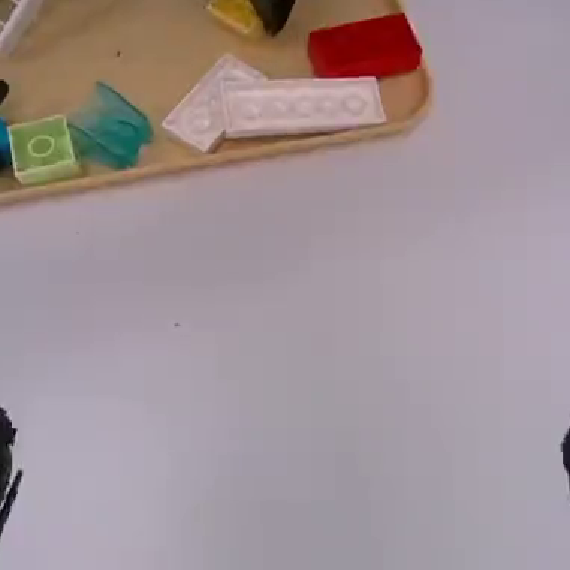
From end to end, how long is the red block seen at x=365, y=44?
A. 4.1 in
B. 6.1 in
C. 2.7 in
C
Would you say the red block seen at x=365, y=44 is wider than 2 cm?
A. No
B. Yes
B
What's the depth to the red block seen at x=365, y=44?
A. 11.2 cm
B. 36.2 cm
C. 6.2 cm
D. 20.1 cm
B
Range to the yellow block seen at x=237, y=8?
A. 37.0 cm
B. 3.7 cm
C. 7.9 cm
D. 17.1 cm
A
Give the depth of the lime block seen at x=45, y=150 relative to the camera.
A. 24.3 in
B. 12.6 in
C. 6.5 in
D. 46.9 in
B
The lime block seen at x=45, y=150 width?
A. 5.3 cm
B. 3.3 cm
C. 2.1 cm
B
